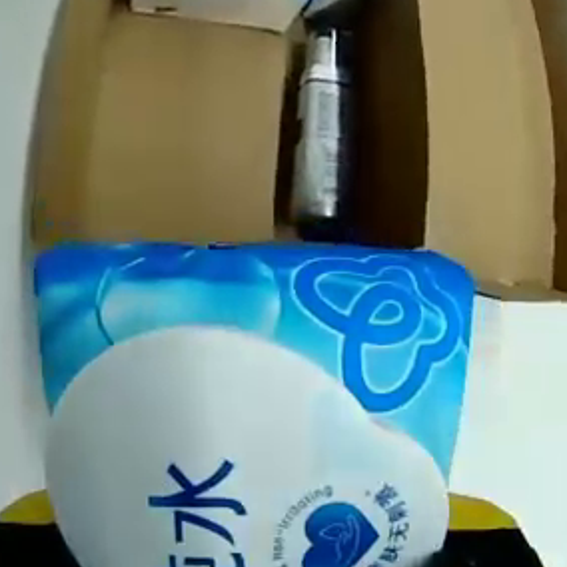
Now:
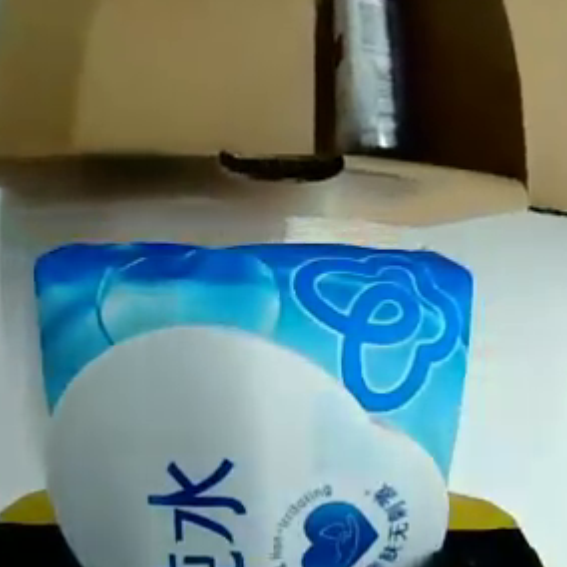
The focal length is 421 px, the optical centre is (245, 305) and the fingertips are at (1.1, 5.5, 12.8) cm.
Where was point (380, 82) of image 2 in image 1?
[328, 163]
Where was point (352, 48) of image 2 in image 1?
[309, 132]
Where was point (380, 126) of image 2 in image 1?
[325, 200]
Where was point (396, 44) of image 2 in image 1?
[345, 129]
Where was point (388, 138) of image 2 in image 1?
[330, 209]
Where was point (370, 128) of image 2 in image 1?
[316, 201]
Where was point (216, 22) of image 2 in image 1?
[201, 100]
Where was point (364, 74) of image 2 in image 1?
[315, 156]
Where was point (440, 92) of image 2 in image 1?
[378, 168]
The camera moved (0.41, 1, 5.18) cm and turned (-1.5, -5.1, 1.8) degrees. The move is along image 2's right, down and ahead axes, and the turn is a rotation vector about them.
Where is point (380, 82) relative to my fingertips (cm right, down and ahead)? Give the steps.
Same point in image 1: (328, 163)
Lens distortion: too large to triangulate
Estimated depth ~ 14.7 cm
Right of the camera ~ 5.5 cm
Down from the camera ~ -9.0 cm
From the fingertips = (right, down, depth) - fingertips = (5.5, -9.0, 14.7) - (1.1, 5.5, 12.8) = (4.4, -14.5, 1.9) cm
If I closed now, would that point be between the fingertips? no
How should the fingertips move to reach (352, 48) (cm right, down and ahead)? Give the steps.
Same point in image 1: (309, 132)
Lens distortion: too large to triangulate
Estimated depth ~ 14.8 cm
Right of the camera ~ 4.5 cm
Down from the camera ~ -10.7 cm
From the fingertips = (right, down, depth) - fingertips = (4.5, -10.7, 14.8) - (1.1, 5.5, 12.8) = (3.4, -16.2, 2.0) cm
If I closed now, would that point be between the fingertips? no
